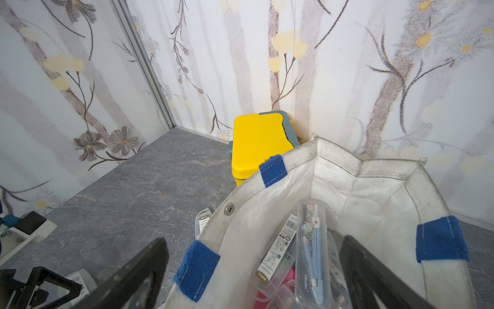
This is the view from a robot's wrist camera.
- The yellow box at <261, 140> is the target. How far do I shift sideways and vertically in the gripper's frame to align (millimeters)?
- It's 25 millimeters to the right and 85 millimeters down.
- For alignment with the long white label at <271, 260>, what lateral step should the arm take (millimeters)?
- Close to 32 millimeters to the right.
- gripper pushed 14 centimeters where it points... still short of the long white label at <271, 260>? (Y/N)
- N
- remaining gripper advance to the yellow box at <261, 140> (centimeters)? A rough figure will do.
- About 33 centimeters, forward only.
